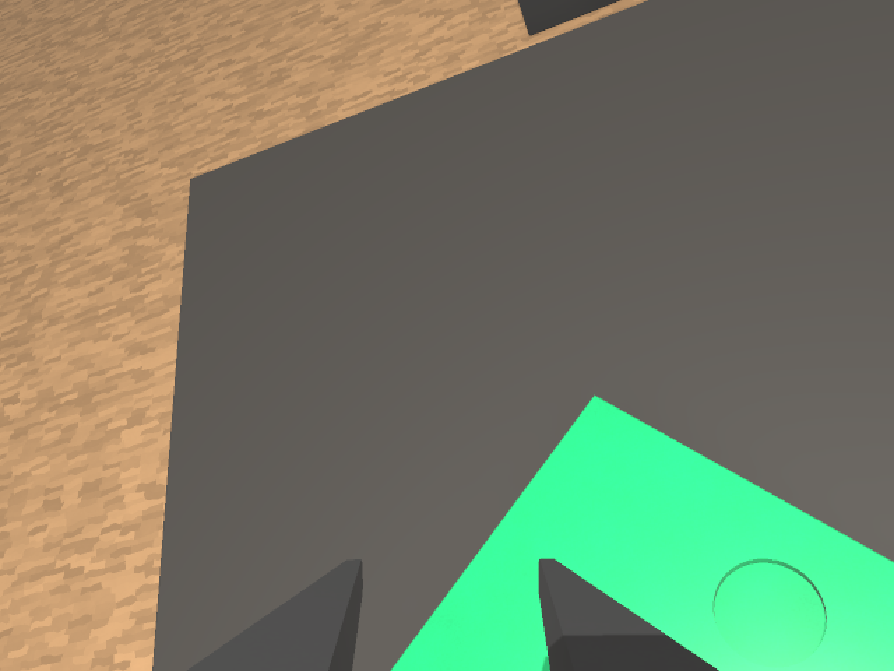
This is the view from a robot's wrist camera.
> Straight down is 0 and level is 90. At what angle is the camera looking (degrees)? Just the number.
37
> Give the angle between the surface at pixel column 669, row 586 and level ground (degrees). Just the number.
0
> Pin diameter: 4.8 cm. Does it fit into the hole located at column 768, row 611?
No.
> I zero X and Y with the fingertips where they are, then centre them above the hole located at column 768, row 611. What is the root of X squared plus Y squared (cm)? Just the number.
5.6
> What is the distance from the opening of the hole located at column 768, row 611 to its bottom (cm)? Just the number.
0.5
